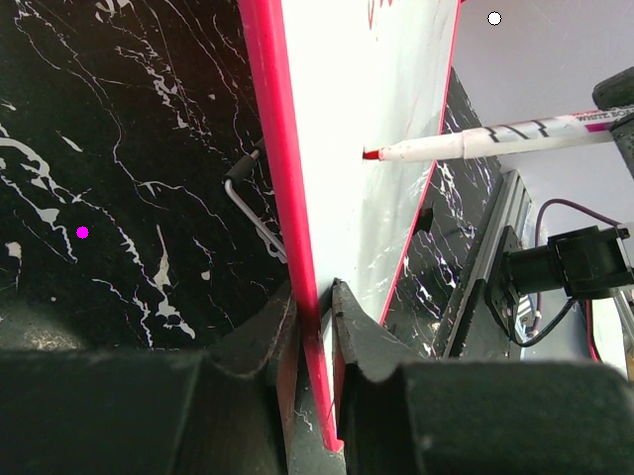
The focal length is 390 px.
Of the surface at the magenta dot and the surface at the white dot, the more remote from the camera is the surface at the white dot.
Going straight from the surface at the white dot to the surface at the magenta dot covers 732 mm.
